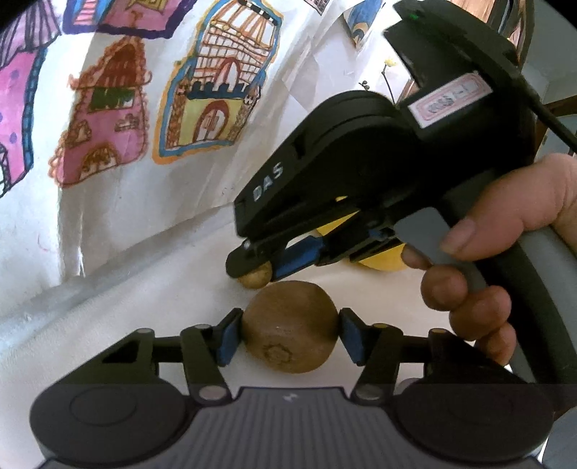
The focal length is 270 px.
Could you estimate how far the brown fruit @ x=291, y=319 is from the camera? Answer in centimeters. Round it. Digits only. 12
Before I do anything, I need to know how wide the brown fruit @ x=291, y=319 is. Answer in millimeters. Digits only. 49
